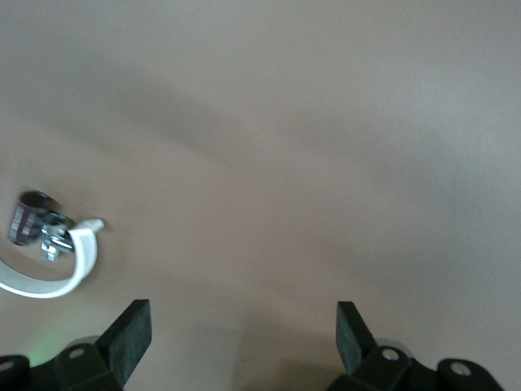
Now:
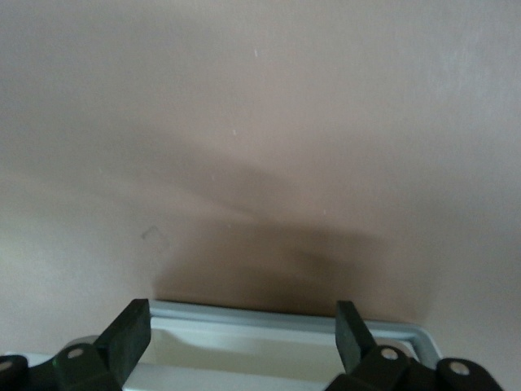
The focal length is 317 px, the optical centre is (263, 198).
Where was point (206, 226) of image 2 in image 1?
[286, 361]
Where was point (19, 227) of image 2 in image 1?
[158, 349]
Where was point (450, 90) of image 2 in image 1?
[442, 316]
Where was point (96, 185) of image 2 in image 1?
[221, 333]
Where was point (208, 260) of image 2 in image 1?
[282, 379]
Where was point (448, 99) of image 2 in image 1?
[440, 319]
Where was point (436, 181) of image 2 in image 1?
[430, 354]
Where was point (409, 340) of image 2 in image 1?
out of view
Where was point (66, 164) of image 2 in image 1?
[205, 321]
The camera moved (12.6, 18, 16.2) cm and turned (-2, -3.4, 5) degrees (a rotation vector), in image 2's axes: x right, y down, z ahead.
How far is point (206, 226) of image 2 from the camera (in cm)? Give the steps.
In image 1: (286, 361)
Lens distortion: small
With the camera's turn undone = (286, 361) rotated by (2, 3.4, -5) degrees = (318, 345)
Disparity in y = 345 - 226 = 119 px
Pixels from centre = 345 - 198 = 147 px
Depth = (focal length · move down - pixels from centre · move ahead) / disparity = (317 · 18 - 147 · 16.2) / 119 = (5706 - 2381.4) / 119 = 3324.6 / 119 = 27.9 cm
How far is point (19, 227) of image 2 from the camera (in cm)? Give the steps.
In image 1: (158, 349)
Lens distortion: small
With the camera's turn undone = (158, 349) rotated by (2, 3.4, -5) degrees = (193, 341)
Disparity in x = 193 - 19 = 174 px
Pixels from centre = 193 - 263 = -70 px
Depth = (focal length · move right - pixels from centre · move ahead) / disparity = (317 · 12.6 - (-70) · 16.2) / 174 = (3994.2 - (-1134)) / 174 = 5128.2 / 174 = 29.5 cm
